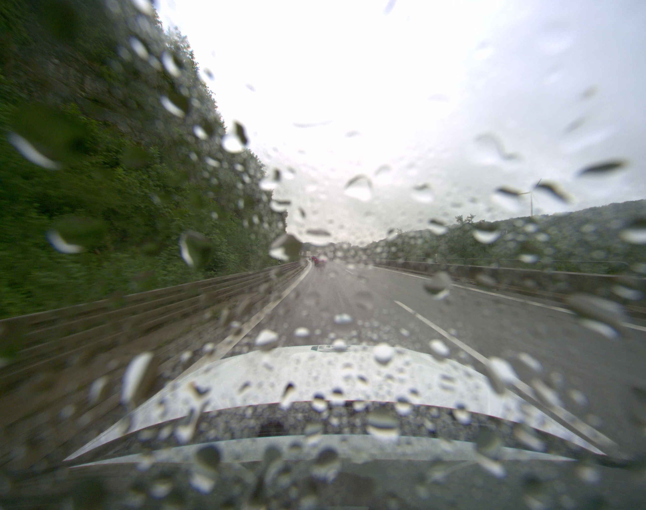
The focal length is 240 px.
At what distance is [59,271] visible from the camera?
13.0 ft

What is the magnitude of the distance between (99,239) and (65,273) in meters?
2.46

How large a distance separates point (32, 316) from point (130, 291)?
1.29 meters

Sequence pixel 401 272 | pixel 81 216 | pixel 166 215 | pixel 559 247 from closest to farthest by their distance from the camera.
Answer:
pixel 81 216 → pixel 166 215 → pixel 401 272 → pixel 559 247

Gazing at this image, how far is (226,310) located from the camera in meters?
5.87

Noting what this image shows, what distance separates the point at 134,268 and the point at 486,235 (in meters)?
35.4

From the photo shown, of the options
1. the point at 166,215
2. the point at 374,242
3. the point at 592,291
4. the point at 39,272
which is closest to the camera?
the point at 39,272

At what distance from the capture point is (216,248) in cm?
949

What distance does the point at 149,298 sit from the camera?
14.5ft

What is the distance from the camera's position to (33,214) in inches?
172

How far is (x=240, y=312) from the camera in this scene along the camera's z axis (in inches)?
255

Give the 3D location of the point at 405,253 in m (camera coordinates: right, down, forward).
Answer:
(11.58, 0.03, 36.09)

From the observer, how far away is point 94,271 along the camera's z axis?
4.56 meters

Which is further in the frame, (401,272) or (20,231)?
(401,272)

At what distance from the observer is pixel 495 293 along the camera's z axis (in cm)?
919

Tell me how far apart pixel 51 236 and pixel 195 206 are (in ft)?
22.2

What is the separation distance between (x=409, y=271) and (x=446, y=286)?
9.06 meters

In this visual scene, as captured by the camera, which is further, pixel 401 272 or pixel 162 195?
pixel 401 272

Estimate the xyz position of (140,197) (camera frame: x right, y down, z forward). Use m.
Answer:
(-6.00, -1.77, 7.77)

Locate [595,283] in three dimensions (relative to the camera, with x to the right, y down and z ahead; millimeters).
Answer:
(7845, 869, 7070)

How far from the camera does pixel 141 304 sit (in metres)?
4.23

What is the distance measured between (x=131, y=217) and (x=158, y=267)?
6.75 ft

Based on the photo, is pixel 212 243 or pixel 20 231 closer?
pixel 20 231
